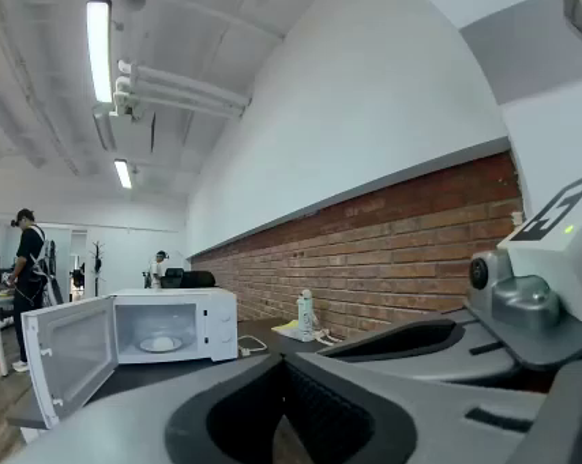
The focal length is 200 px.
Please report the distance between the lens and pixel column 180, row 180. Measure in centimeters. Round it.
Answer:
420 centimeters.
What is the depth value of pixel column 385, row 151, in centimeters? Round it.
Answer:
74 centimeters.
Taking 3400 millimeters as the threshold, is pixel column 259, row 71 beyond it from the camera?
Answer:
No.
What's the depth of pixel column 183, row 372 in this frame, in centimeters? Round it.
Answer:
53 centimeters.
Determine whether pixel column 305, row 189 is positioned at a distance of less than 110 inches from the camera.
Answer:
Yes.
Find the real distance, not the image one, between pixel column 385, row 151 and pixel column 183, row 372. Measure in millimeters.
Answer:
1063 millimeters.
